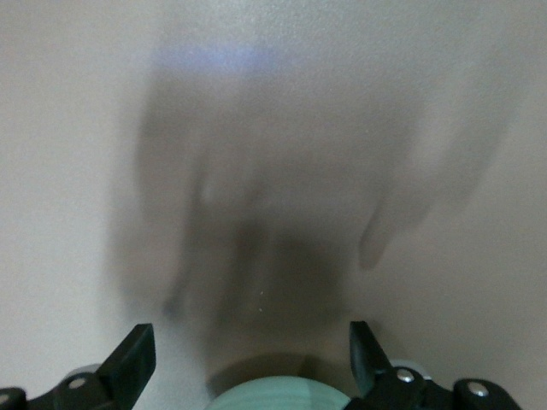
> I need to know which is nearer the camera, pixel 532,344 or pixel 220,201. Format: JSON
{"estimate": "pixel 220,201"}
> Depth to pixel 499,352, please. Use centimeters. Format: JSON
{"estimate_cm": 20.1}
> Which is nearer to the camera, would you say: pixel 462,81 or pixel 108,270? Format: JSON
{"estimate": "pixel 462,81"}
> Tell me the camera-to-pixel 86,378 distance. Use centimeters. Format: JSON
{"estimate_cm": 10.5}
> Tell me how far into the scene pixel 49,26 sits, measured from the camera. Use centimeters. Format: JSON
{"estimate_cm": 12.9}
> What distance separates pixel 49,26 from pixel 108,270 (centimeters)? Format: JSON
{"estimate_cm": 11.5}
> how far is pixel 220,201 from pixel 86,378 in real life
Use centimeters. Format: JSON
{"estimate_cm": 8.6}
